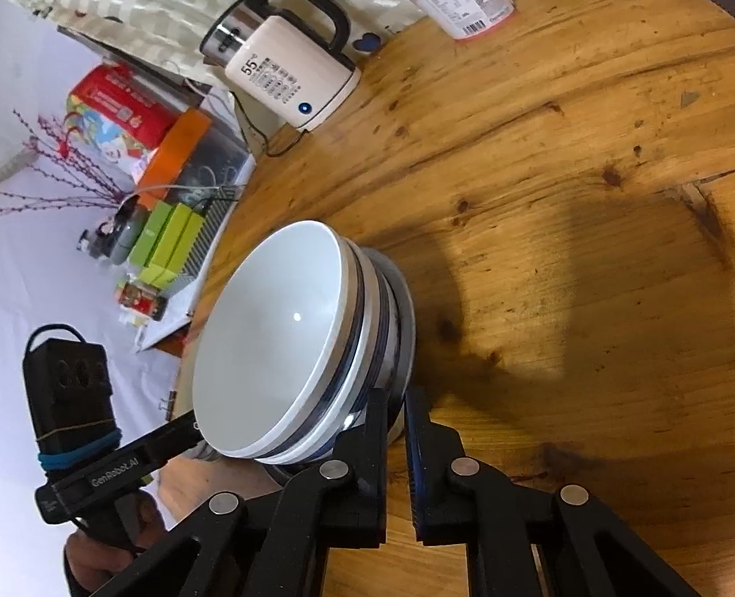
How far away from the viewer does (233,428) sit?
0.145 meters

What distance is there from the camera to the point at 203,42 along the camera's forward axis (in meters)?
0.379

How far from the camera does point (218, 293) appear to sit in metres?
0.485

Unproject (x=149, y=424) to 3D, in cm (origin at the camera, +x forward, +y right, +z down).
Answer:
(107.4, -81.9, 45.8)

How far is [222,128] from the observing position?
2.588 feet

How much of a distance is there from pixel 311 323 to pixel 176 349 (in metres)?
1.241

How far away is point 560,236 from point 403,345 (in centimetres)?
9.0

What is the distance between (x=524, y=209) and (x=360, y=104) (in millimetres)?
337

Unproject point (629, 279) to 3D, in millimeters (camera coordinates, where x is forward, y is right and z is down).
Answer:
(113, 104, -8)

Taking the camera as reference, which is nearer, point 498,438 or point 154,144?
point 498,438

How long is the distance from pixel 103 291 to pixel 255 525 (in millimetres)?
1361

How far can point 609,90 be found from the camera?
5.84 inches

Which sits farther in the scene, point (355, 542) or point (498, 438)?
point (498, 438)

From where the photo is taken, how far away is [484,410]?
0.458ft

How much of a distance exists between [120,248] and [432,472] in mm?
833

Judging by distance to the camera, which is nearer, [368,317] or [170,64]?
[368,317]

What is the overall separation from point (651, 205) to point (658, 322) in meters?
0.055

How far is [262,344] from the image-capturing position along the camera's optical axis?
18.2 centimetres

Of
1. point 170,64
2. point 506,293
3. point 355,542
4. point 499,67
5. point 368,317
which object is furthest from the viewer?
point 170,64

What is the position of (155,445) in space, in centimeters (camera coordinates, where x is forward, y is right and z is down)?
(14.8, -11.1, 7.5)

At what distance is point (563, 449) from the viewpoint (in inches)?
4.25

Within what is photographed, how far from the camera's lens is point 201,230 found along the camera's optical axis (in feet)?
2.200

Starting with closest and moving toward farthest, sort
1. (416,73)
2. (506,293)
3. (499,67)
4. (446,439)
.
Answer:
(446,439) < (506,293) < (499,67) < (416,73)
